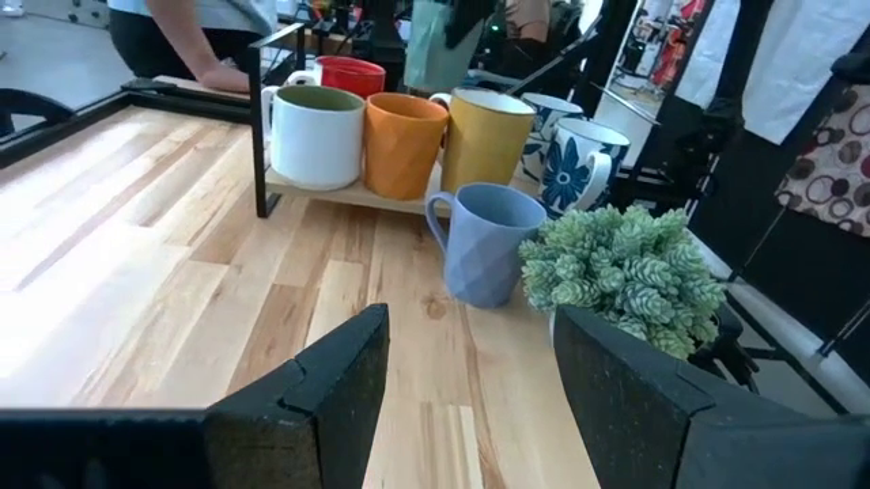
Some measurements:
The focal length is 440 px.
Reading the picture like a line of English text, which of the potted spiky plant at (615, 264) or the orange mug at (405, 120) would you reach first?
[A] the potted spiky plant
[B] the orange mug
B
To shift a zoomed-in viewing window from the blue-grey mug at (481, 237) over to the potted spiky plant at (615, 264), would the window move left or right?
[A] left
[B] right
B
